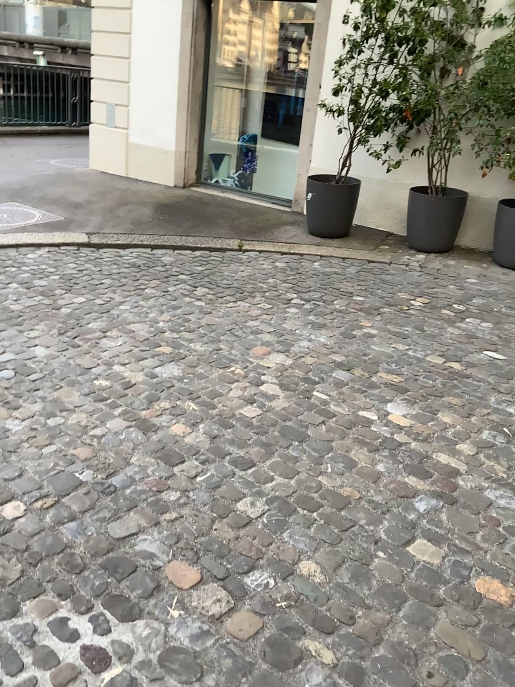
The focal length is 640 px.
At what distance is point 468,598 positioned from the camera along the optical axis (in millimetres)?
1964

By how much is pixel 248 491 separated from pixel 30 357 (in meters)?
1.62

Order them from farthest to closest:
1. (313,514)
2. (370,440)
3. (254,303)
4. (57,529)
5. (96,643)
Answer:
(254,303)
(370,440)
(313,514)
(57,529)
(96,643)

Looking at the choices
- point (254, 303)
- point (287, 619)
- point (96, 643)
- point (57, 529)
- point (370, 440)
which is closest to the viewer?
point (96, 643)

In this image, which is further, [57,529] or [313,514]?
[313,514]

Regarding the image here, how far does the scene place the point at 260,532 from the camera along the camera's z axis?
86.4 inches

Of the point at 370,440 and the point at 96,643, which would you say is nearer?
the point at 96,643

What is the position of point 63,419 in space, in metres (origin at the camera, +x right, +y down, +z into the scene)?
(-0.85, 0.34, 2.80)

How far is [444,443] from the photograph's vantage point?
280 cm

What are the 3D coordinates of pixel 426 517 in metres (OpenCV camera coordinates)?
(0.62, 0.64, 2.32)

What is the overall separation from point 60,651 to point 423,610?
1046 millimetres

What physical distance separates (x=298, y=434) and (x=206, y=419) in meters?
0.42

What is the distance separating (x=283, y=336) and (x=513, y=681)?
2410 millimetres

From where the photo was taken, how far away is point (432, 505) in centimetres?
238

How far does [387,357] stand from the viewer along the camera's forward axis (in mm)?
3664

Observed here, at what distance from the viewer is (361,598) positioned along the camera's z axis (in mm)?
1941

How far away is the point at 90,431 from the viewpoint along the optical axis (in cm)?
272

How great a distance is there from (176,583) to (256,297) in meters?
2.76

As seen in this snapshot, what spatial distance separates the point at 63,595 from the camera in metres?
1.89

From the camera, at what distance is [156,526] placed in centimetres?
218

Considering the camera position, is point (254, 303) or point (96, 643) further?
point (254, 303)

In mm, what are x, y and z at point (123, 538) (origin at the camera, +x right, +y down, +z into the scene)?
(-447, 650, 2121)

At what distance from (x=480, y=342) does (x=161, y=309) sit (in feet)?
6.71
